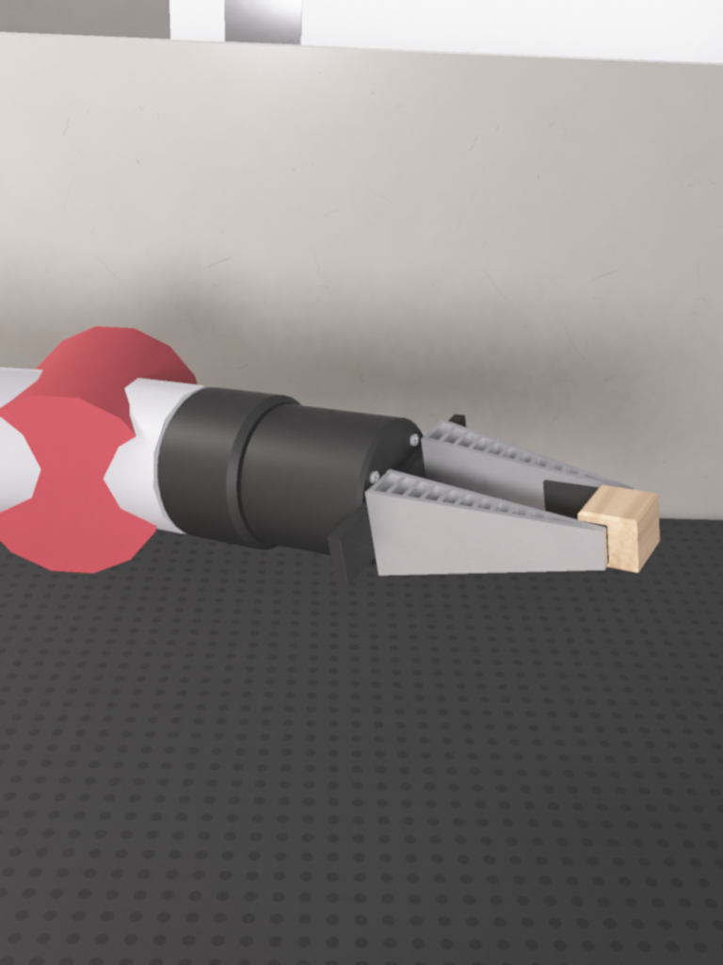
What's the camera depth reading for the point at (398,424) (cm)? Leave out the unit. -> 45.9
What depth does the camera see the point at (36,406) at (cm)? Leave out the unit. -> 49.5
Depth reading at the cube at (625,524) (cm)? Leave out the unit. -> 40.2
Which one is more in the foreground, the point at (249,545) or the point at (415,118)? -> point at (249,545)
